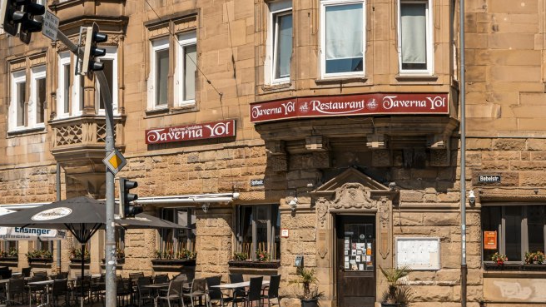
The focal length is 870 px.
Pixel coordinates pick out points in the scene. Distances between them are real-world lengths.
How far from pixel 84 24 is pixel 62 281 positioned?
8406mm

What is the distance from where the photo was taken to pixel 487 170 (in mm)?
21497

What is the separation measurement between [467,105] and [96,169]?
12.0 m

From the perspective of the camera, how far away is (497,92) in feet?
71.1

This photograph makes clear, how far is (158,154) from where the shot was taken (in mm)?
26328

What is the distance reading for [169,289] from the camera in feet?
72.9

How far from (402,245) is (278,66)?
5.72 metres

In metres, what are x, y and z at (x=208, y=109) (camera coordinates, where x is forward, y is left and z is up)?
(24.97, 1.84, 1.26)

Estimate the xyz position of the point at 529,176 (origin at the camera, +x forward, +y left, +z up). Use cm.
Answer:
(2142, -634, -58)

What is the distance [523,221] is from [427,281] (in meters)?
2.94

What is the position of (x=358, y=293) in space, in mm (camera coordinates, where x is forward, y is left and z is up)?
(22113, -2167, -3552)

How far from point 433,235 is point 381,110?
349 cm

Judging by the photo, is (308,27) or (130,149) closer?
(308,27)

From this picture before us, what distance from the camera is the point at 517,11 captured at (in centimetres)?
2176

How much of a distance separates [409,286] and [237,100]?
279 inches

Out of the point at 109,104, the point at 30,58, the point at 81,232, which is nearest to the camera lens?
the point at 109,104

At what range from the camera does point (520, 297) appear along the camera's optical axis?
69.7 feet

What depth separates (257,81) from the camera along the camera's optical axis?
23.0 m

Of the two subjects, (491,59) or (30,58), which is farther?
(30,58)

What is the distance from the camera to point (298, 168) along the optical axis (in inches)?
899

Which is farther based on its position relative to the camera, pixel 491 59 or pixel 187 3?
pixel 187 3

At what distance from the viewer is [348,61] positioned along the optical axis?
71.1 feet

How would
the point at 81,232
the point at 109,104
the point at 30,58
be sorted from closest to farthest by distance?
the point at 109,104, the point at 81,232, the point at 30,58
